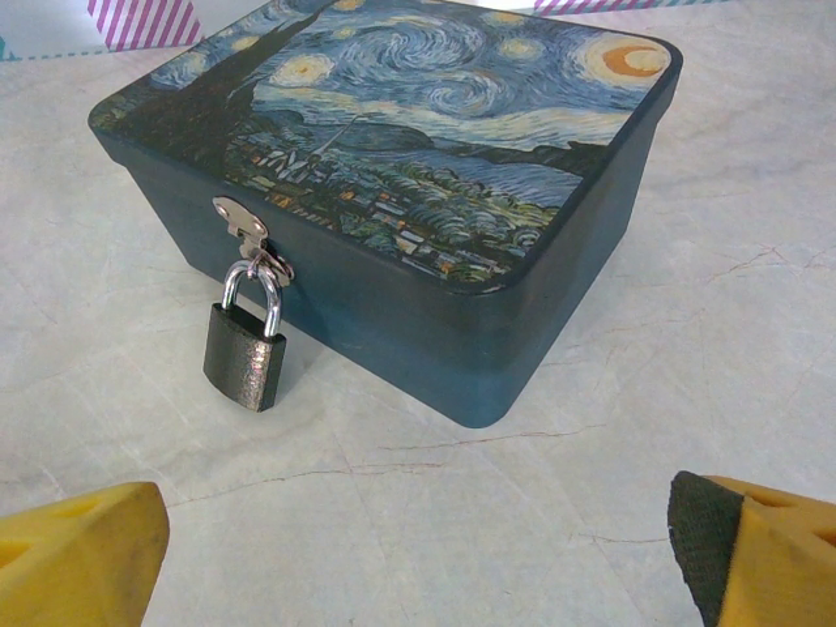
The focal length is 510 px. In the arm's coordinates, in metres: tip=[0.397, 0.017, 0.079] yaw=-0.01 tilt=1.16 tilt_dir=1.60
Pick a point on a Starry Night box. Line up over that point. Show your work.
Starry Night box: pixel (431, 183)
Going straight down, the gripper lands at: (440, 593)
Offset right in the image ≈ 0.005 m
Offset up in the image ≈ 0.083 m
Image right, in the arm's axes = (cos(yaw), sin(yaw)) = (cos(-0.01), sin(-0.01)) = (1.000, -0.010)
Image up, in the arm's axes = (-sin(yaw), cos(yaw)) = (0.010, 1.000)
Move = offset right × image right + offset up × image up = 0.005 × (1.000, -0.010) + 0.083 × (0.010, 1.000) = (0.006, 0.083) m
New position = tip + move = (0.397, 0.017) + (0.006, 0.083) = (0.403, 0.100) m
Distance to move = √(0.006² + 0.083²) = 0.083 m
Lined up already (within 0.02 m)? 0.083 ≥ 0.02, so no
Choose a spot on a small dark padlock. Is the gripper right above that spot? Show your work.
Small dark padlock: pixel (244, 355)
Going straight down, the gripper lands at: (440, 593)
Offset right in the image ≈ -0.062 m
Offset up in the image ≈ 0.067 m
Image right, in the arm's axes = (cos(yaw), sin(yaw)) = (cos(-0.01), sin(-0.01)) = (1.000, -0.010)
Image up, in the arm's axes = (-sin(yaw), cos(yaw)) = (0.010, 1.000)
Move = offset right × image right + offset up × image up = -0.062 × (1.000, -0.010) + 0.067 × (0.010, 1.000) = (-0.061, 0.068) m
New position = tip + move = (0.397, 0.017) + (-0.061, 0.068) = (0.336, 0.085) m
Distance to move = √((-0.061)² + 0.068²) = 0.091 m
Lined up (within 0.02 m)? 0.091 ≥ 0.02, so no
